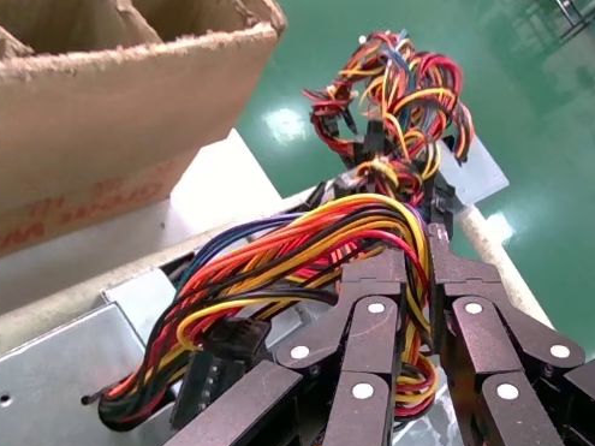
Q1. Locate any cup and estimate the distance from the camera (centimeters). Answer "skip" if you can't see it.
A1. skip

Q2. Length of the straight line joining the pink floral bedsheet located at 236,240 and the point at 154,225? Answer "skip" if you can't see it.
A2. skip

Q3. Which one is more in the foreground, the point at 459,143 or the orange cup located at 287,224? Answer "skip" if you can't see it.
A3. skip

